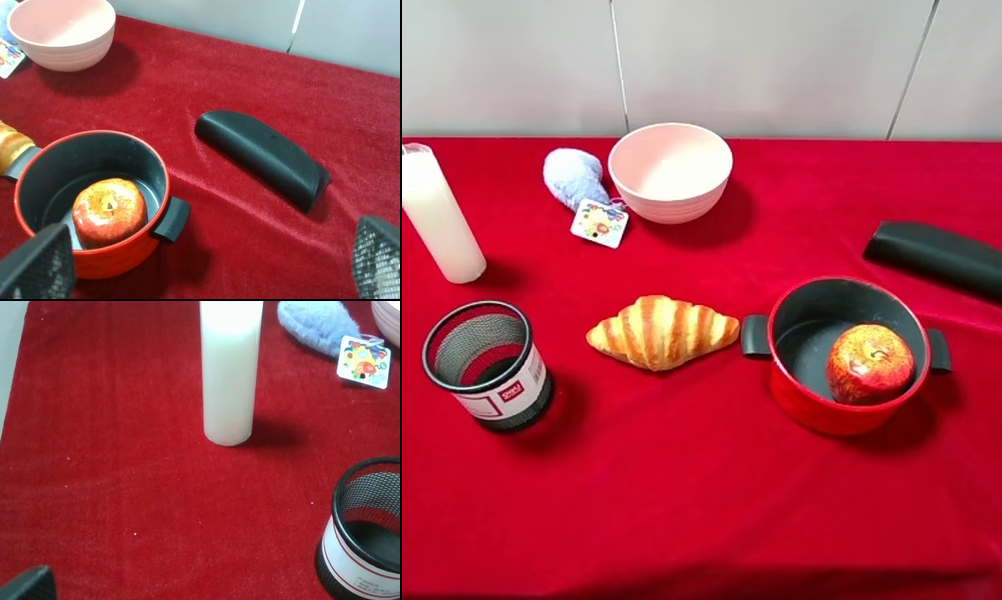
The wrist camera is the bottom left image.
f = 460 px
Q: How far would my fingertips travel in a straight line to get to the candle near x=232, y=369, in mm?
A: About 276 mm.
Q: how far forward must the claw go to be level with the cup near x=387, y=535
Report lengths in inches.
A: 9.4 in forward.
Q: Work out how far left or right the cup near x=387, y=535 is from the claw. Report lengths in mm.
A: 139 mm right, roughly.
